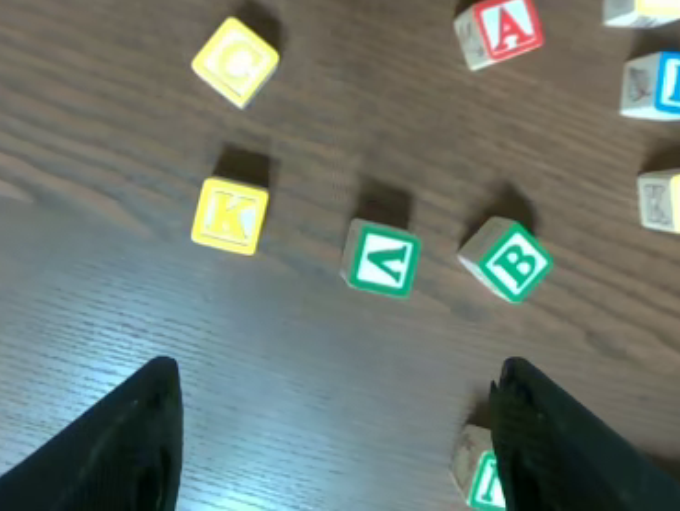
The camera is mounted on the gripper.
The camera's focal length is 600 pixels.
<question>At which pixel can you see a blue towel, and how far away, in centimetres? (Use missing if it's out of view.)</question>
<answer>missing</answer>
